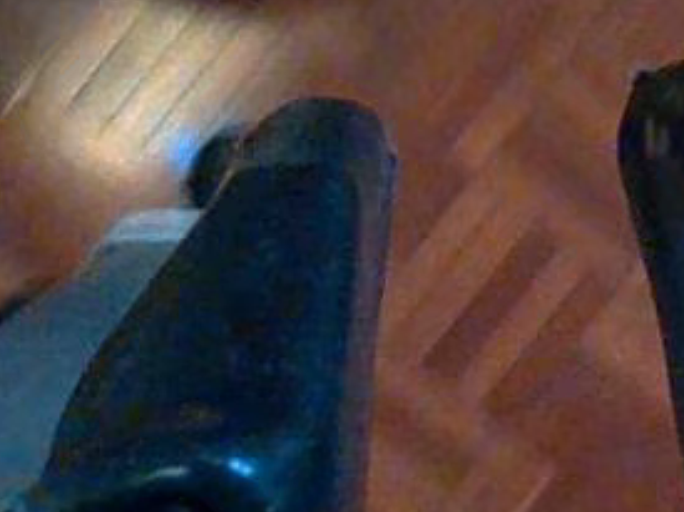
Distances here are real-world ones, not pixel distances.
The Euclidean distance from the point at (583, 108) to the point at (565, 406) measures 210 millimeters.
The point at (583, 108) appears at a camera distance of 664 millimeters.
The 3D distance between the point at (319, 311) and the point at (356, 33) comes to 609 millimeters.
